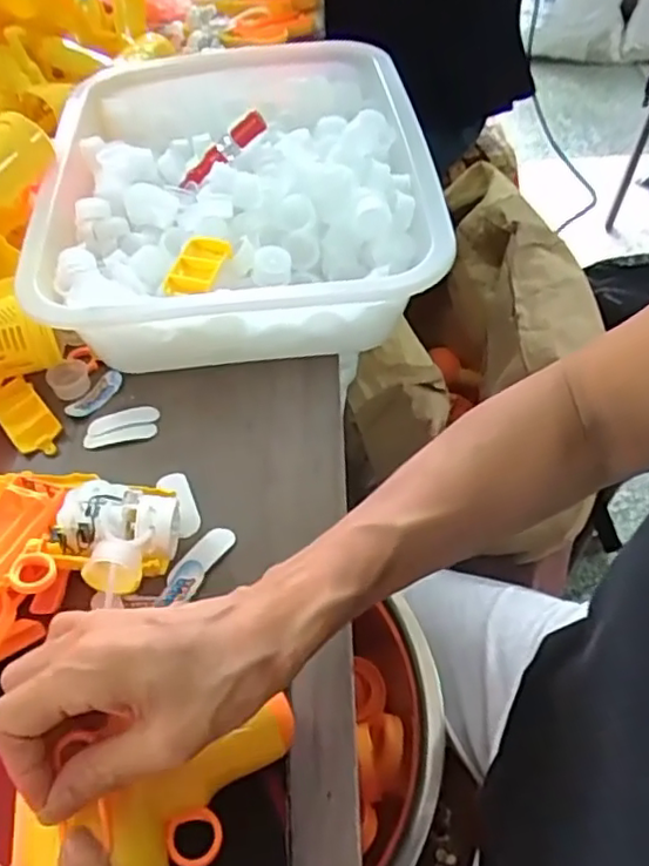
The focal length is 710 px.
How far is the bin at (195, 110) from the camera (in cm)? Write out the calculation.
Endpoints: (21, 244), (454, 242)
Actual size ≈ 37.0 cm
Size in pixels = √((454 − 21)² + (244 − 242)²) = 433 px
Depth = focal length × actual size ÷ size in pixels = 710 × 37.0 ÷ 433 = 60.7 cm
